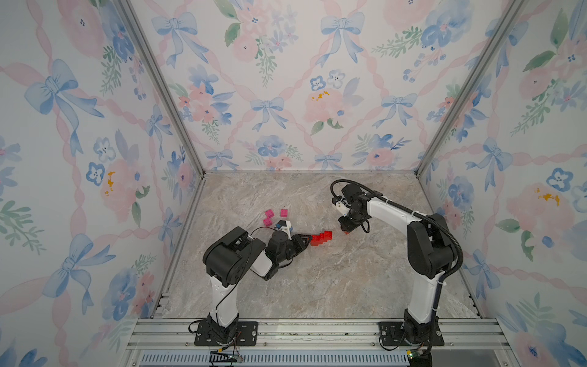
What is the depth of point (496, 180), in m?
0.788
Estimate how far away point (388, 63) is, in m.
0.846
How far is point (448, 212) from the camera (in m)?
1.044
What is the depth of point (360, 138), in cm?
110.7
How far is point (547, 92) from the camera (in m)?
0.625
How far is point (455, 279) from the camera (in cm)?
87.9
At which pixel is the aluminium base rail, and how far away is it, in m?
(282, 342), 0.747 m
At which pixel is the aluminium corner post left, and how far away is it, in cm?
(127, 5), 69.2 cm
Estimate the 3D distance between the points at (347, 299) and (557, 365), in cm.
56.0
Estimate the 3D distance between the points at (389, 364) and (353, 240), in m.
0.430
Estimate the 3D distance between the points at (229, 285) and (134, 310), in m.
0.484
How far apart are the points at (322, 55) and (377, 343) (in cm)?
101.2
